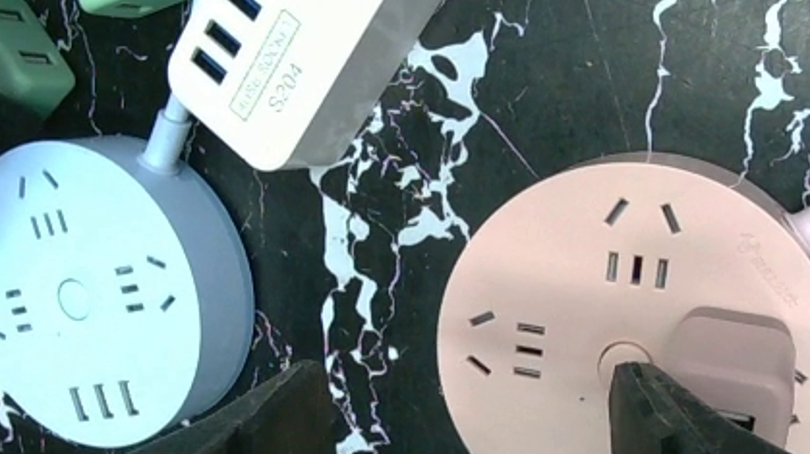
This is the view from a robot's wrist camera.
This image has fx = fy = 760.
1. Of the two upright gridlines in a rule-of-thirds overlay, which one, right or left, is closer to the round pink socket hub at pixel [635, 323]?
right
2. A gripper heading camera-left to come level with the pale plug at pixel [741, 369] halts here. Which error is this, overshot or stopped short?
overshot
